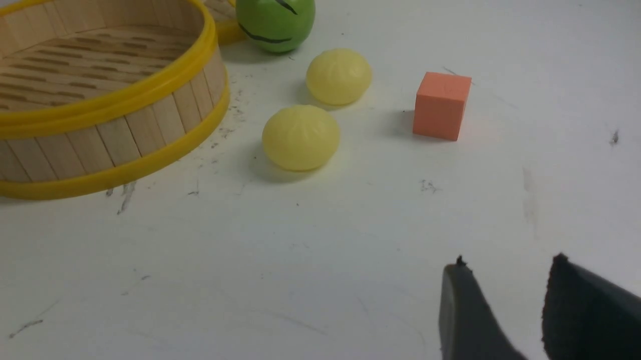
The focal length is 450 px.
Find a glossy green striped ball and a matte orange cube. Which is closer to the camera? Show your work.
Glossy green striped ball: pixel (275, 22), depth ≈ 41.0 cm
Matte orange cube: pixel (442, 106), depth ≈ 32.6 cm
Comparison: 32.6 < 41.0
Closer to the camera: matte orange cube
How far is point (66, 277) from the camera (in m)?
0.26
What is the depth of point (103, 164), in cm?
30.7
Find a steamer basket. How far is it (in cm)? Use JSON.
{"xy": [125, 130], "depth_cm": 30.0}
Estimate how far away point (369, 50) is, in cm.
45.4
